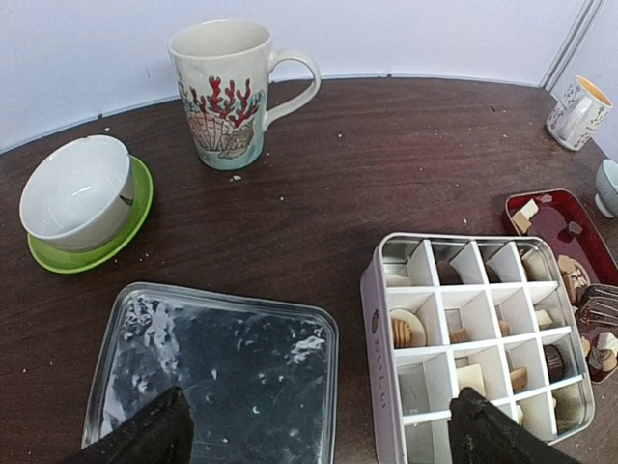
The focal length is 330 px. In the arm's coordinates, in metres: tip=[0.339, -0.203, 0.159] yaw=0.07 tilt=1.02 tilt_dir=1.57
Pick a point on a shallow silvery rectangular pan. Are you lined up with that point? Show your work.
Shallow silvery rectangular pan: at (252, 362)
Where the gripper would land if lowered vertically: (298, 423)
Error right in the picture: about -0.037 m
Error up in the picture: about 0.047 m
Picture right, in the arm's axes = (cos(yaw), sin(yaw)) = (cos(0.07), sin(0.07)) = (0.998, 0.070)
Picture up, in the arm's axes = (-sin(yaw), cos(yaw)) = (-0.070, 0.998)
Move = error right * picture right + error up * picture up = -0.037 * (0.998, 0.070) + 0.047 * (-0.070, 0.998) = (-0.040, 0.044) m
Target = tip + move = (0.339, -0.203) + (-0.040, 0.044) = (0.299, -0.159) m
Distance to move = sqrt((-0.040)^2 + 0.044^2) = 0.059 m
Lined up (within 0.02 m)? 0.059 >= 0.02, so no
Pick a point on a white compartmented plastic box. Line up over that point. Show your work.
White compartmented plastic box: at (415, 386)
Where the gripper would land if lowered vertically: (298, 423)
Error right in the picture: about 0.091 m
Error up in the picture: about 0.027 m
Picture right, in the arm's axes = (cos(yaw), sin(yaw)) = (cos(0.07), sin(0.07)) = (0.998, 0.070)
Picture up, in the arm's axes = (-sin(yaw), cos(yaw)) = (-0.070, 0.998)
Move = error right * picture right + error up * picture up = 0.091 * (0.998, 0.070) + 0.027 * (-0.070, 0.998) = (0.089, 0.033) m
Target = tip + move = (0.339, -0.203) + (0.089, 0.033) = (0.428, -0.170) m
Distance to move = sqrt(0.089^2 + 0.033^2) = 0.095 m
Lined up before the move (within 0.02 m)? 0.095 >= 0.02, so no
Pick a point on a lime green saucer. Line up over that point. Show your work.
Lime green saucer: at (59, 261)
Where the gripper would land if lowered vertically: (298, 423)
Error right in the picture: about -0.233 m
Error up in the picture: about 0.109 m
Picture right, in the arm's axes = (cos(yaw), sin(yaw)) = (cos(0.07), sin(0.07)) = (0.998, 0.070)
Picture up, in the arm's axes = (-sin(yaw), cos(yaw)) = (-0.070, 0.998)
Move = error right * picture right + error up * picture up = -0.233 * (0.998, 0.070) + 0.109 * (-0.070, 0.998) = (-0.240, 0.092) m
Target = tip + move = (0.339, -0.203) + (-0.240, 0.092) = (0.099, -0.111) m
Distance to move = sqrt((-0.240)^2 + 0.092^2) = 0.257 m
Lined up before the move (within 0.02 m)? 0.257 >= 0.02, so no
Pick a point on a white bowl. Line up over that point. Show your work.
White bowl: at (75, 202)
Where the gripper would land if lowered vertically: (298, 423)
Error right in the picture: about -0.235 m
Error up in the picture: about 0.170 m
Picture right, in the arm's axes = (cos(yaw), sin(yaw)) = (cos(0.07), sin(0.07)) = (0.998, 0.070)
Picture up, in the arm's axes = (-sin(yaw), cos(yaw)) = (-0.070, 0.998)
Move = error right * picture right + error up * picture up = -0.235 * (0.998, 0.070) + 0.170 * (-0.070, 0.998) = (-0.246, 0.153) m
Target = tip + move = (0.339, -0.203) + (-0.246, 0.153) = (0.093, -0.050) m
Distance to move = sqrt((-0.246)^2 + 0.153^2) = 0.290 m
Lined up before the move (within 0.02 m)? 0.290 >= 0.02, so no
